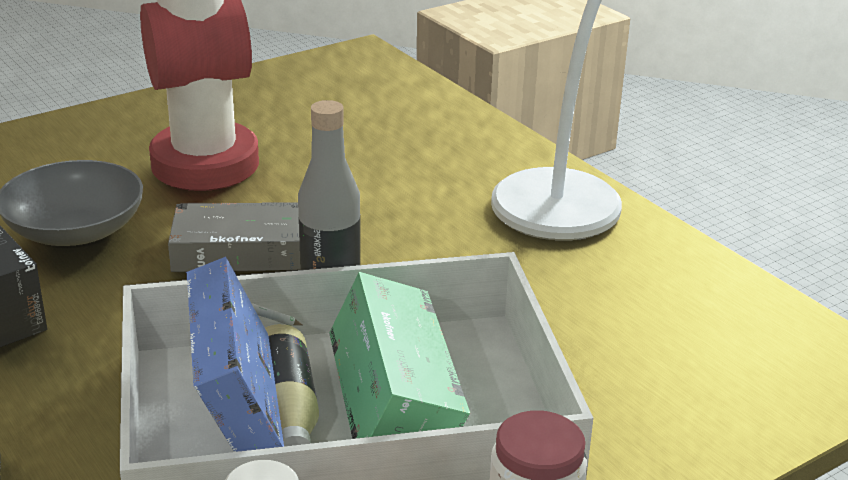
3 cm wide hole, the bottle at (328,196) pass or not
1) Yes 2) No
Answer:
2)
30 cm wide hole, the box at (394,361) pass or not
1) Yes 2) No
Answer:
1)
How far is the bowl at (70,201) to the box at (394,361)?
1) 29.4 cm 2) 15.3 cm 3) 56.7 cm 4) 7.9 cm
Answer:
3)
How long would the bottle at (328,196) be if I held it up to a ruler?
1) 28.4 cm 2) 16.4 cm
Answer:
2)
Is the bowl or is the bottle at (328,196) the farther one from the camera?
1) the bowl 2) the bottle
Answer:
1)
